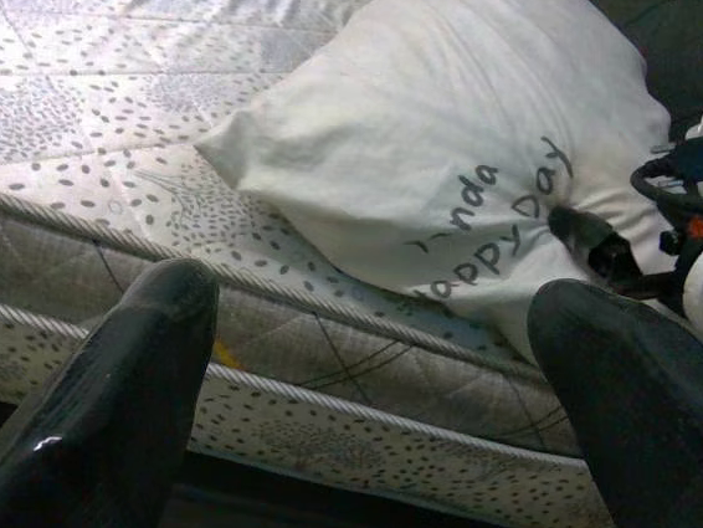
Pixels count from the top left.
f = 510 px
[request] Depth of point (101,210) from the viewer in m? Roughly is fine. Return JSON.
[reply] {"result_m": 0.33}
[request] From point (137,306), how far is point (221,210) in m? Roughly is fine. Return JSON.
[reply] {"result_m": 0.30}
[request] Give the 3D distance separating point (239,280) and point (101,210). Give it in m. Roughly is fine. Return JSON.
[reply] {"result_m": 0.10}
[request] What's nearer the camera in this picture, point (137,306) or point (283,336)? Return JSON.
[reply] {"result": "point (137,306)"}
[request] distance from camera to point (662,339) in m? Roughly is fine. Return JSON.
[reply] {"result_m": 0.07}
[request] So how far away from us is point (221,210) in this picture in m? Roughly is fine. Return JSON.
[reply] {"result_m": 0.37}
